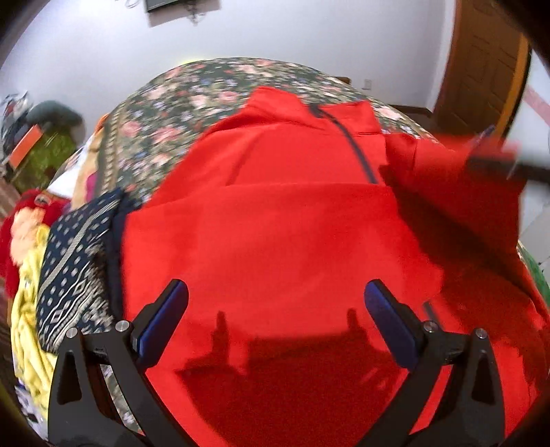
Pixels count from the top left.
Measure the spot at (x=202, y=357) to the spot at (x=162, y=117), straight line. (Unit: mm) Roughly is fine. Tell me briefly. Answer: Close to 463 millimetres.
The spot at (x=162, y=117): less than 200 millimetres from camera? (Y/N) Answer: N.
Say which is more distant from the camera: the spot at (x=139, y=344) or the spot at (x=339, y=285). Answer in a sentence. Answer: My answer is the spot at (x=339, y=285).
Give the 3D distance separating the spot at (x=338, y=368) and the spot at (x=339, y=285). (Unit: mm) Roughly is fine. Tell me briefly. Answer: About 73 millimetres.
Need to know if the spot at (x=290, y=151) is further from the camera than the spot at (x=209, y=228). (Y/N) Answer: Y.
